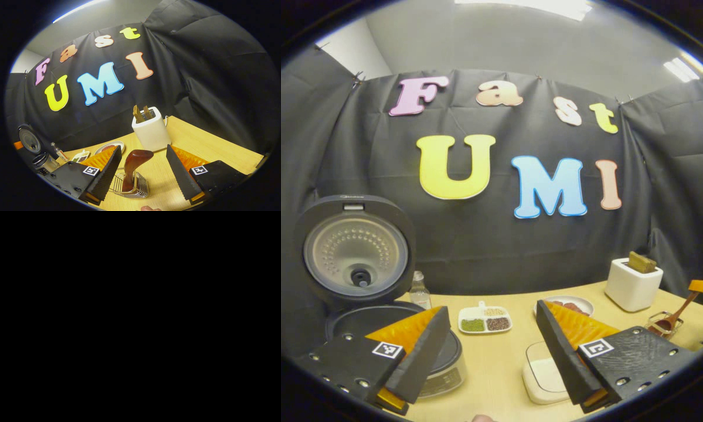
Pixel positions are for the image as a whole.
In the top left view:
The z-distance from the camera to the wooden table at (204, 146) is 24 centimeters.
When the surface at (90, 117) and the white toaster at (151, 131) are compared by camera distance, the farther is the surface at (90, 117).
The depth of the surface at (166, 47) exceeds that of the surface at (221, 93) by 30 centimeters.
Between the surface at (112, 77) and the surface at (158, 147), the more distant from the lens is the surface at (112, 77).
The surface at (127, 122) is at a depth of 73 centimeters.
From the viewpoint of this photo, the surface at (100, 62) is 70 centimeters away.
